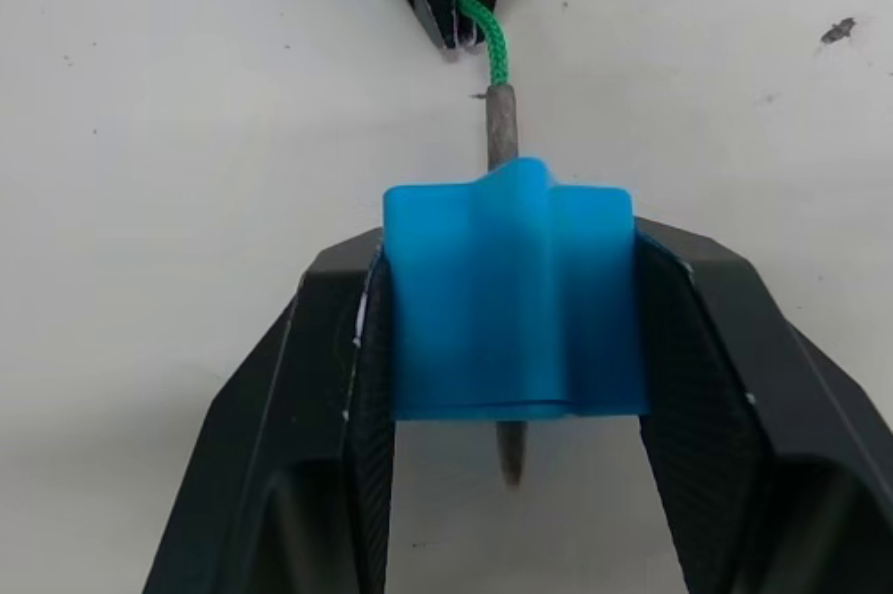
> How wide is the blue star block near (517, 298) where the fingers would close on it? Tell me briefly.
Something like 28mm.
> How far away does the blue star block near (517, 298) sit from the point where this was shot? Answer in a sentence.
The blue star block near (517, 298) sits about 78mm away.
